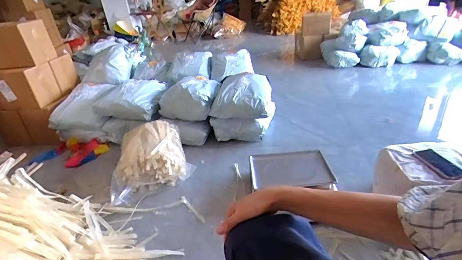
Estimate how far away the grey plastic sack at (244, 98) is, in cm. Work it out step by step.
Opposite edges: (213, 101), (271, 100)
True size ≈ 34.0 cm
Size in pixels = sqrt((271 - 213)^2 + (101 - 100)^2) = 58 px
Focal length ≈ 270 px
Distance from the camera = focal length * true size / size in pixels = 270 * 34.0 / 58 = 158.3 cm
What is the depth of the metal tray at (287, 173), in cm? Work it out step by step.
Opposite edges: (249, 171), (331, 169)
True size ≈ 34.8 cm
Size in pixels = sqrt((331 - 249)^2 + (171 - 169)^2) = 82 px
Distance from the camera = focal length * true size / size in pixels = 270 * 34.8 / 82 = 114.6 cm
